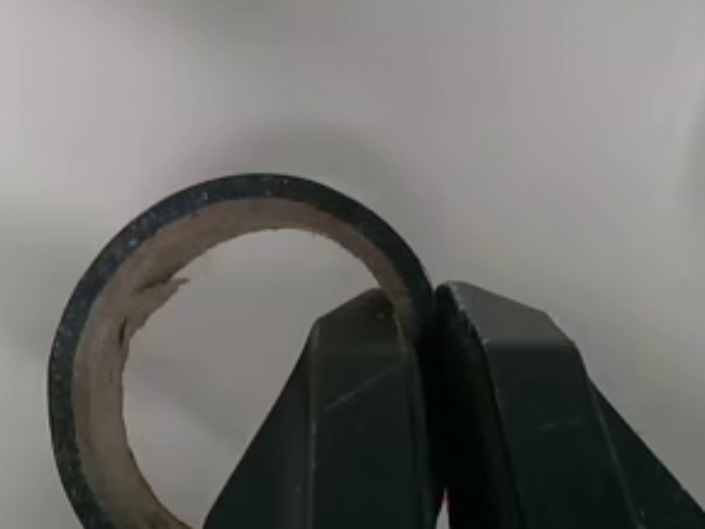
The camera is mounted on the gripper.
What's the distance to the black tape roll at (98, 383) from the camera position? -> Roughly 12.0 cm.
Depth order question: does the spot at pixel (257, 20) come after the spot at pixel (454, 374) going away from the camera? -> Yes.
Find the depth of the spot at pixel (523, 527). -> Roughly 6.3 cm.
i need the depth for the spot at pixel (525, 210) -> Roughly 13.7 cm.
